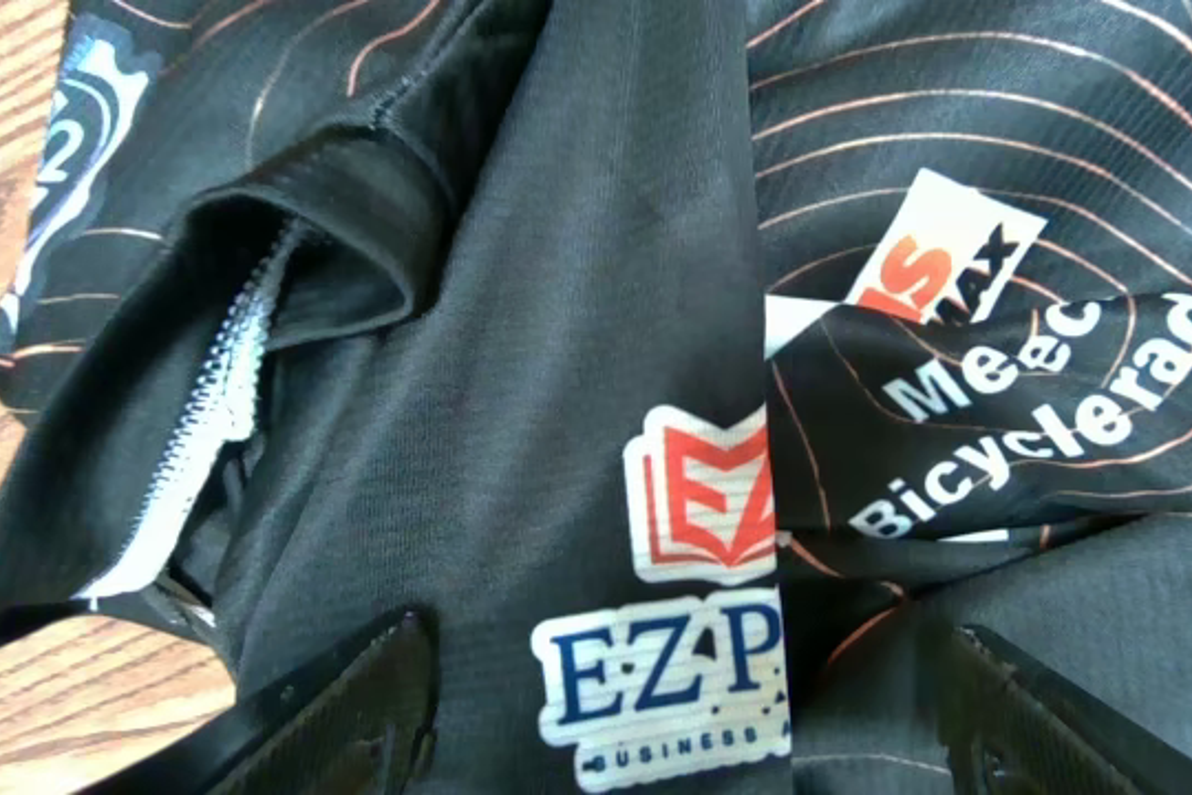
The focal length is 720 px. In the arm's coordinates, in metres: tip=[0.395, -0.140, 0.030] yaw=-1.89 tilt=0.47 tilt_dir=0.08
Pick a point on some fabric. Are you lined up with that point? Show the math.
Fabric: pixel (1062, 367)
Where the gripper would land: (691, 638)
Offset right in the image ≈ 0.050 m
Offset up in the image ≈ 0.039 m
Image right, in the arm's axes = (cos(yaw), sin(yaw)) = (cos(-1.89), sin(-1.89)) = (-0.314, -0.949)
Image up, in the arm's axes = (-sin(yaw), cos(yaw)) = (0.949, -0.314)
Move = offset right * image right + offset up * image up = 0.050 * (-0.314, -0.949) + 0.039 * (0.949, -0.314) = (0.021, -0.060) m
New position = tip + move = (0.395, -0.140) + (0.021, -0.060) = (0.416, -0.200) m
Length of the move = sqrt(0.021^2 + (-0.060)^2) = 0.064 m
Lined up (within 0.02 m)? 0.064 >= 0.02, so no
